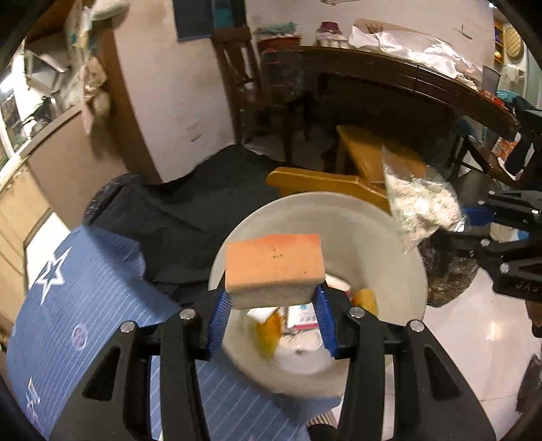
Prompt: What is the distance between the dark wooden table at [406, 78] and the rectangular orange sponge at [274, 261], measured point to point?
a) 2.613 m
b) 0.545 m
c) 5.718 m
d) 1.194 m
Response: b)

Prompt: From this photo, how wide is the rectangular orange sponge?
a) 0.048 m
b) 0.078 m
c) 0.128 m
Response: a)

Prompt: If you measured from the camera, would the dark wooden table or the round white plastic bin be closer?
a) the round white plastic bin
b) the dark wooden table
Response: a)

